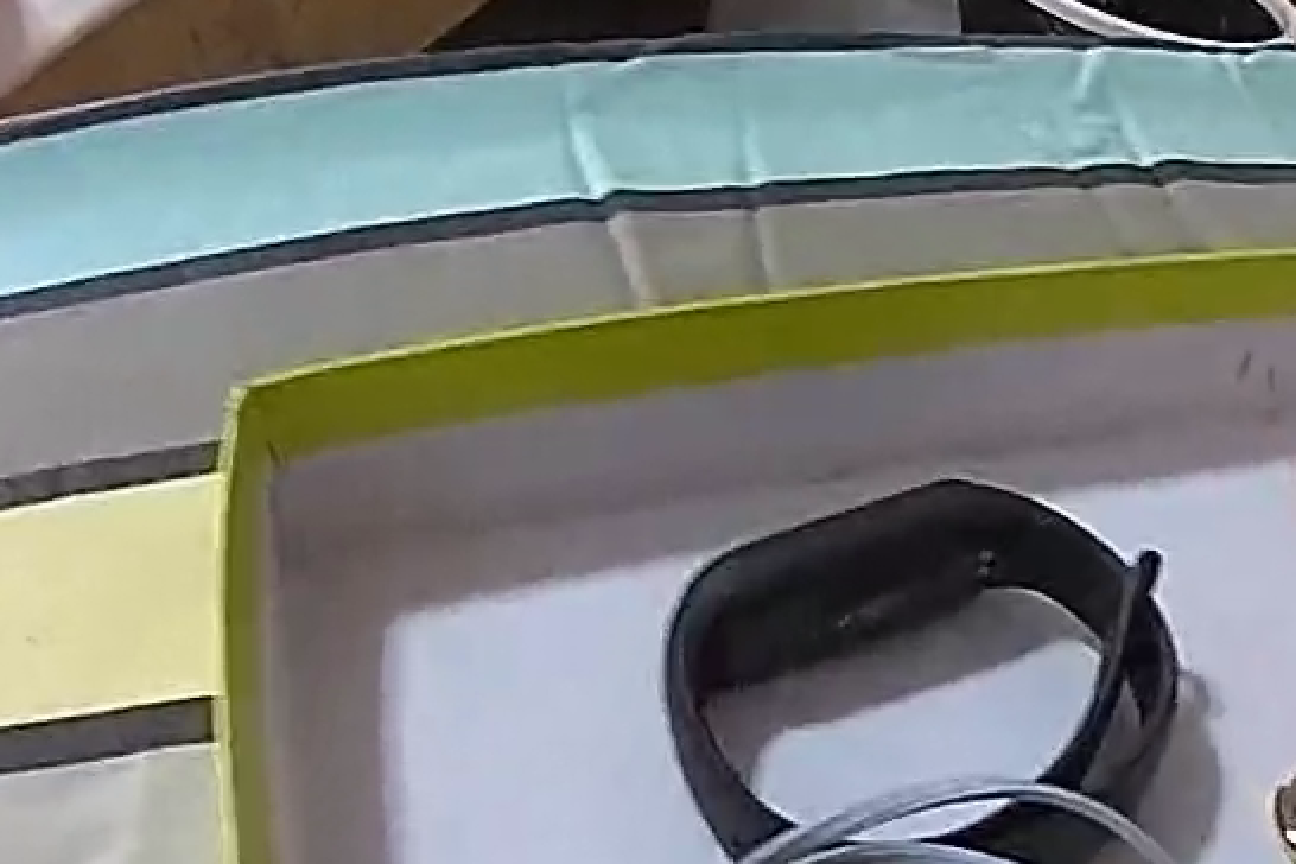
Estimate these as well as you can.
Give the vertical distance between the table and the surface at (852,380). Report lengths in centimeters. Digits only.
1.6
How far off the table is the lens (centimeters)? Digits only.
14.9
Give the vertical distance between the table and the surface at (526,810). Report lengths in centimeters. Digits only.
0.0
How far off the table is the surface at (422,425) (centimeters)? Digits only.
2.0
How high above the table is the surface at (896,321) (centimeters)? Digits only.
2.5
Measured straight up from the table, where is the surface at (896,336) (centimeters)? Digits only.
2.2
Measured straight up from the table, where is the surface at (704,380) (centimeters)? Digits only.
1.9
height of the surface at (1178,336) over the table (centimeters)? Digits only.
1.8
